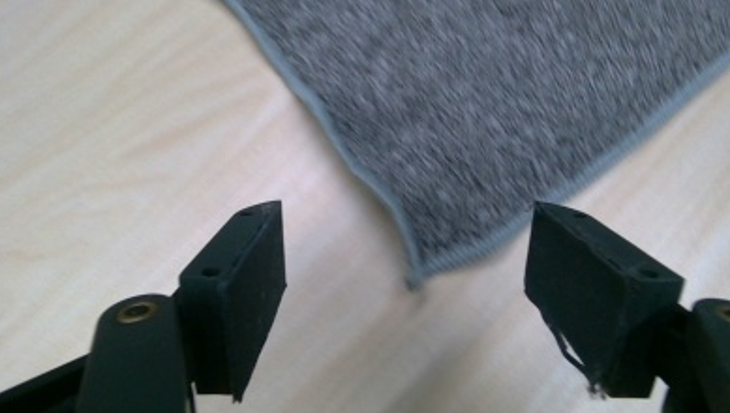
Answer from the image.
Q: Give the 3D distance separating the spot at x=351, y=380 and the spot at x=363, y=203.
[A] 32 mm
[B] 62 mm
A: B
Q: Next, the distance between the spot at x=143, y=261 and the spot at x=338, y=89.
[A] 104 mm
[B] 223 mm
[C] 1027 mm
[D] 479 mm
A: A
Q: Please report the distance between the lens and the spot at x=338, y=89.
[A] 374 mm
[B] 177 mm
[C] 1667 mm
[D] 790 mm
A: B
